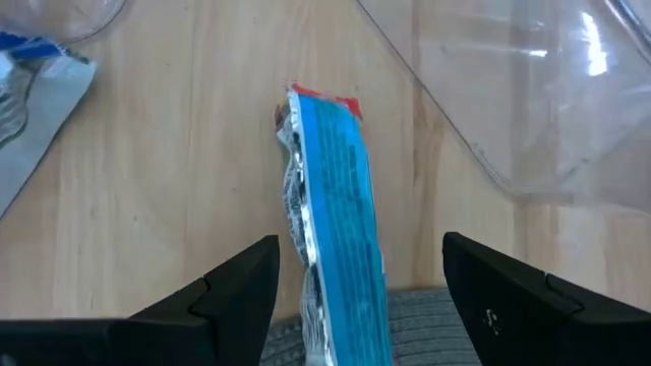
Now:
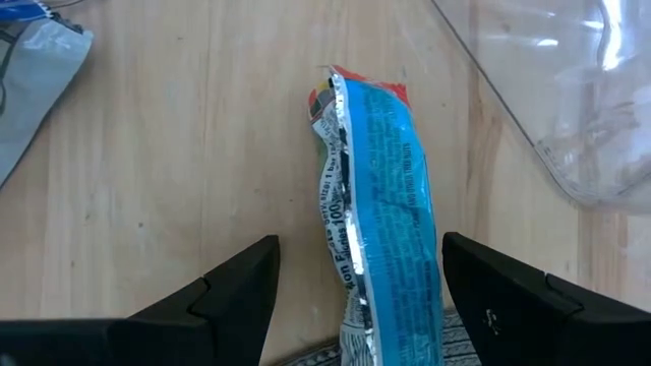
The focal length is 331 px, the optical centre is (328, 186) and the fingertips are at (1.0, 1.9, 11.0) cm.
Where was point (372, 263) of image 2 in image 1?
[323, 245]
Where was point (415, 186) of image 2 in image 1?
[359, 181]
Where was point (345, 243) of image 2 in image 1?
[302, 230]
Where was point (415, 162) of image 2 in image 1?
[359, 161]
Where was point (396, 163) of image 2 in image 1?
[343, 162]
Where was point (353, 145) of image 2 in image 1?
[306, 149]
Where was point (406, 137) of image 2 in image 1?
[351, 142]
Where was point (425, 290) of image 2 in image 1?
[366, 264]
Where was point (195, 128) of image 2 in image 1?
[181, 136]
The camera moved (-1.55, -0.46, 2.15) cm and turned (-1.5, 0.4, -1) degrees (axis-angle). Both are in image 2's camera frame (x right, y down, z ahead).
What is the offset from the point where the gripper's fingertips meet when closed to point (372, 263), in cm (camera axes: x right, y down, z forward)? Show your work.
Same point in image 1: (323, 245)
Lens distortion: small
Without the rotation = (323, 245) rotated by (1.5, -0.4, 1) degrees = (320, 236)
Disparity in x = 320 - 372 = -52 px
Pixels from centre = 320 - 328 = -8 px
Depth = (focal length · move right - pixels from centre · move ahead) / disparity = (331 · (-1.55) - (-8) · 2.15) / (-52) = (-513.05 - (-17.2)) / (-52) = -495.85 / (-52) = 9.5 cm
Right of the camera = (x - centre x) · depth / focal length = (372 - 328) · 9.5 / 331 = 1.3 cm
Down from the camera = (y - centre y) · depth / focal length = (263 - 186) · 9.5 / 331 = 2.2 cm
Offset = (right, down, depth) - fingertips = (1.3, 2.2, 9.5) - (1.0, 1.9, 11.0) = (0.3, 0.3, -1.5) cm
Between the fingers? yes
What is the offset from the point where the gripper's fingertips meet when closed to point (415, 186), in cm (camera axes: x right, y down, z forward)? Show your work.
Same point in image 1: (359, 181)
Lens distortion: small
Without the rotation = (359, 181) rotated by (1.5, -0.4, 1) degrees = (357, 173)
Disparity in x = 357 - 415 = -58 px
Pixels from centre = 357 - 328 = 29 px
Depth = (focal length · move right - pixels from centre · move ahead) / disparity = (331 · (-1.55) - 29 · 2.15) / (-58) = (-513.05 - 62.35) / (-58) = -575.4 / (-58) = 9.9 cm
Right of the camera = (x - centre x) · depth / focal length = (415 - 328) · 9.9 / 331 = 2.6 cm
Down from the camera = (y - centre y) · depth / focal length = (186 - 186) · 9.9 / 331 = 0.0 cm
Offset = (right, down, depth) - fingertips = (2.6, 0.0, 9.9) - (1.0, 1.9, 11.0) = (1.6, -1.9, -1.1) cm
Between the fingers? no
